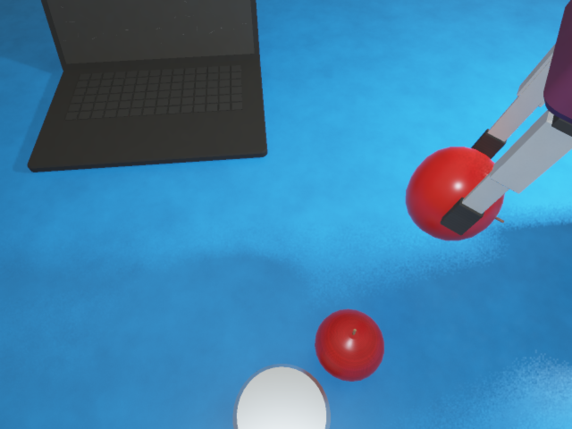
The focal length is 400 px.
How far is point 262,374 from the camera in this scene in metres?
0.361

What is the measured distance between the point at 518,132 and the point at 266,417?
1.732 ft

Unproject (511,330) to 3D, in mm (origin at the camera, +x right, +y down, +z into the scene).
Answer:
(237, 122, 419)

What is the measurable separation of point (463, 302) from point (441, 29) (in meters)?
0.550

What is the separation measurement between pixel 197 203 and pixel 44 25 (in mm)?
552

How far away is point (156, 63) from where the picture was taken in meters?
0.669

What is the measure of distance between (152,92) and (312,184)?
0.994ft

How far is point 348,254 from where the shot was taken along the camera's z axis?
0.472m

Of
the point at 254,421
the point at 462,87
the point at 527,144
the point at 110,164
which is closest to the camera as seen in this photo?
the point at 527,144

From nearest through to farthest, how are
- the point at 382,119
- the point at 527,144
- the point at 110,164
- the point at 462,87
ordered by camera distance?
the point at 527,144 → the point at 110,164 → the point at 382,119 → the point at 462,87

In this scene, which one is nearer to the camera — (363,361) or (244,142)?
(363,361)

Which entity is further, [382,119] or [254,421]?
[382,119]

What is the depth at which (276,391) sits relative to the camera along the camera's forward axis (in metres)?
0.353

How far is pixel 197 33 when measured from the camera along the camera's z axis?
2.130ft

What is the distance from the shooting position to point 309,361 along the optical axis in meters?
0.402

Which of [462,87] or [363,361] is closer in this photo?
[363,361]

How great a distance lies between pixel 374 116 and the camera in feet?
2.003

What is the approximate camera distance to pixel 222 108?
603 millimetres

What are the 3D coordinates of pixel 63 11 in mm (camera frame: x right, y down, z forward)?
(-347, -316, 619)

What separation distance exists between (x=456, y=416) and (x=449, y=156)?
0.242 metres

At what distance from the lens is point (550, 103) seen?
0.200m

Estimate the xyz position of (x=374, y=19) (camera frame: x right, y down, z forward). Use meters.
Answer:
(0.172, -0.378, 0.770)

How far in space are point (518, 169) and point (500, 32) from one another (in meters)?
0.645
